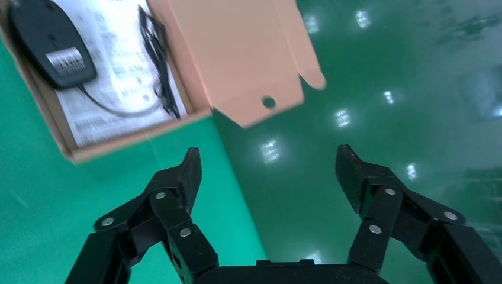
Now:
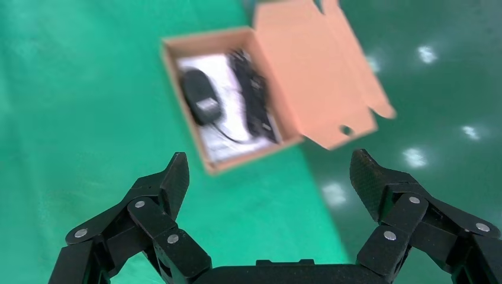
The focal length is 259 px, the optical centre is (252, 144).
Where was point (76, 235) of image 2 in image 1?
on the gripper
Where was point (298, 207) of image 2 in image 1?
hidden
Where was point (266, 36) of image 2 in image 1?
out of view
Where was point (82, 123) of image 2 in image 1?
out of view
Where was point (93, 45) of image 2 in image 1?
out of view
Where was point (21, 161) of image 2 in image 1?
out of view
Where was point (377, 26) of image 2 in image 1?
out of view
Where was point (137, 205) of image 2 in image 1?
on the gripper
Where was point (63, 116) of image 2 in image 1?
out of view
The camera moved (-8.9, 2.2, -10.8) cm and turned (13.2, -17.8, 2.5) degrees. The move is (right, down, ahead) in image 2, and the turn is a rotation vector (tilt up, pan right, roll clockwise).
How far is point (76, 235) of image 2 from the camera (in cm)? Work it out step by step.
In image 1: it moves with the camera, so can't triangulate
Estimated depth ~ 8.5 cm
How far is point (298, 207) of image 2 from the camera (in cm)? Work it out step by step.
In image 1: hidden, so can't triangulate
Estimated depth ~ 48.2 cm
